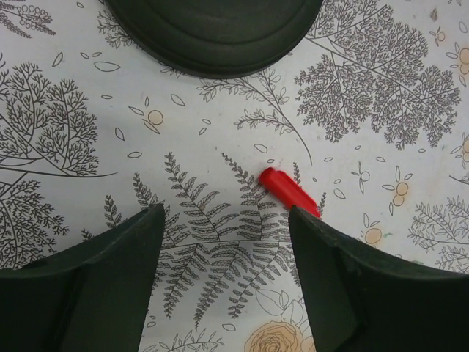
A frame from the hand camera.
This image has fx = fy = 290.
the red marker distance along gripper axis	0.019 m.
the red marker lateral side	Right.
